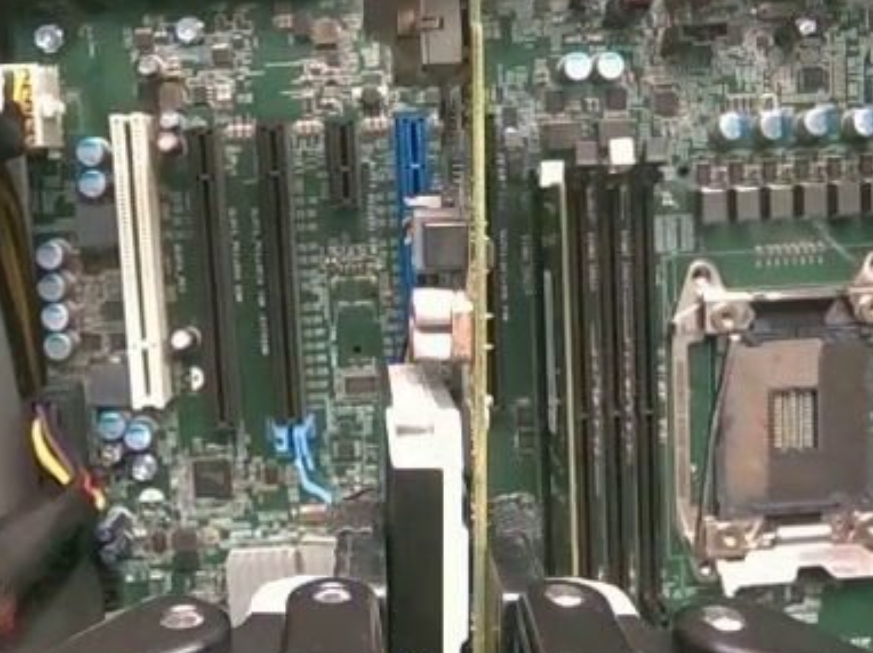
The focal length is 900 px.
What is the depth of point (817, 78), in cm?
27.2
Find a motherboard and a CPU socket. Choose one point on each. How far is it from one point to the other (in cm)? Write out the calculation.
Motherboard: pixel (737, 160), depth: about 27.4 cm
CPU socket: pixel (798, 469), depth: about 28.2 cm
Offset across the image: about 9.9 cm
Depth offset = 28.2 - 27.4 = 0.8 cm
Total distance = sqrt(offset across the image^2 + depth offset^2) = sqrt(9.9^2 + 0.8^2) = 9.9 cm
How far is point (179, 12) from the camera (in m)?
0.267
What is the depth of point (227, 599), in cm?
28.2
